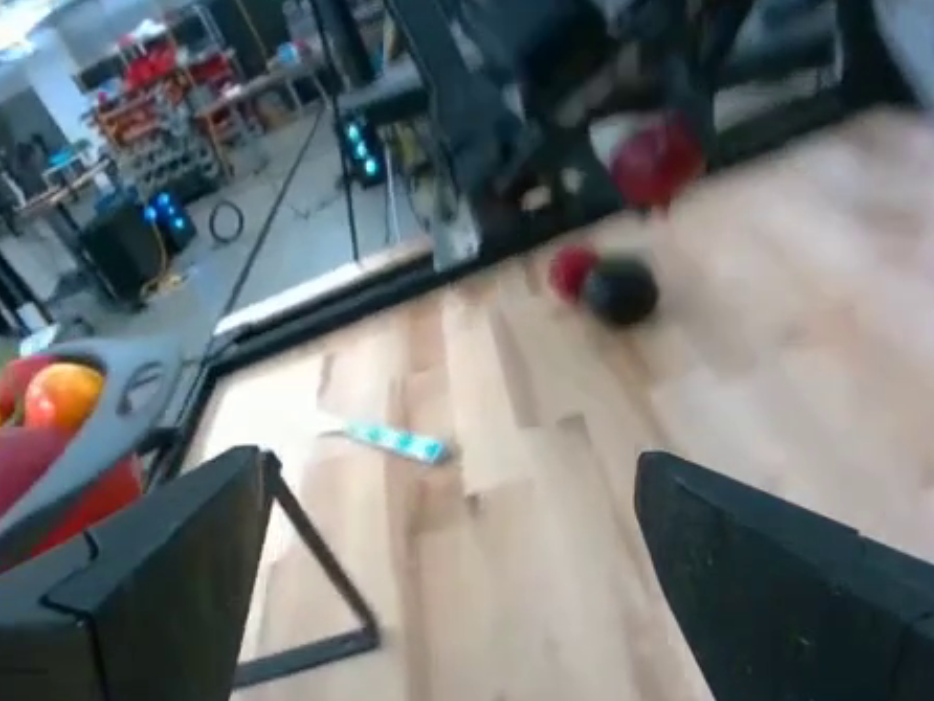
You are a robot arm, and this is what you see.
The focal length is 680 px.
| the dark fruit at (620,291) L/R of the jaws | Right. |
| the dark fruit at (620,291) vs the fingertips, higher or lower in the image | Higher. |
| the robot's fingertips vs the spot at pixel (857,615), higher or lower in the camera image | Higher. |
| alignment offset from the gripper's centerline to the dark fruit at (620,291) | Right: 6.2in, then down: 2.7in. |
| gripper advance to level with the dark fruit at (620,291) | 15.2in. |
